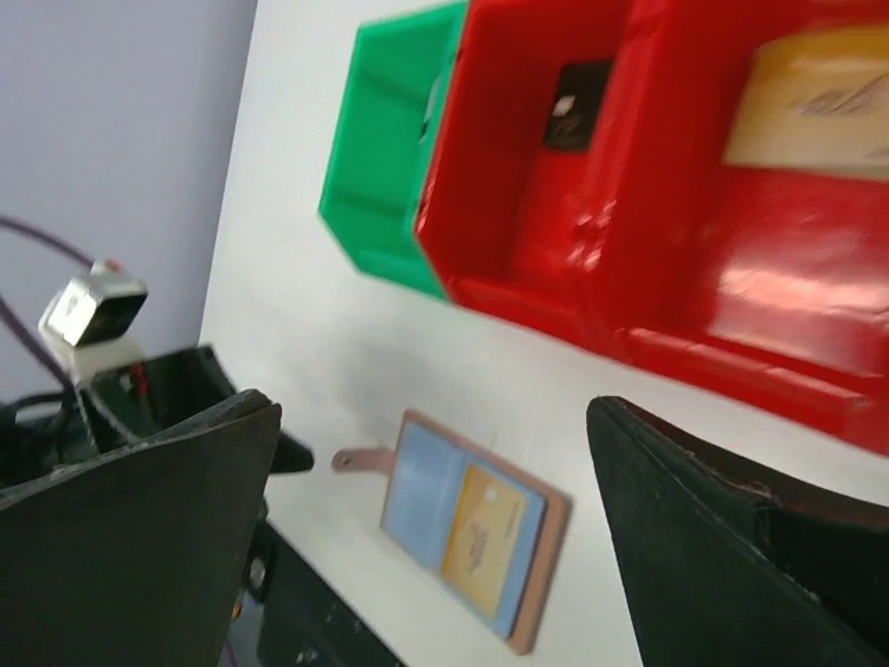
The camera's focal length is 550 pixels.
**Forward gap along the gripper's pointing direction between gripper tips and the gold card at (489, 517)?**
5.3 centimetres from the fingertips.

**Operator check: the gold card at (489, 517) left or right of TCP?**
Right!

